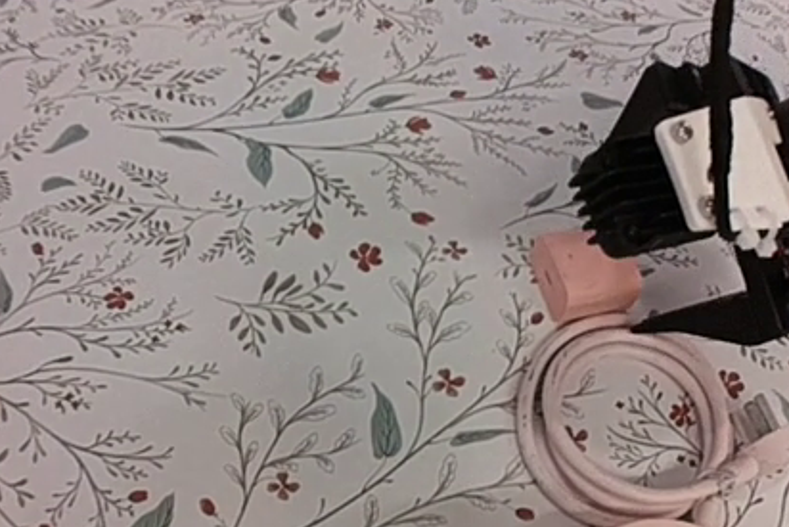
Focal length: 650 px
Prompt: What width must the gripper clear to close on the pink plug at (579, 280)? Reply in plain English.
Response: The estimated width of the pink plug at (579, 280) is 5.0 cm.

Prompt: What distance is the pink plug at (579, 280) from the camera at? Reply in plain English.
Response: The estimated depth of the pink plug at (579, 280) from the camera is 29.9 cm.

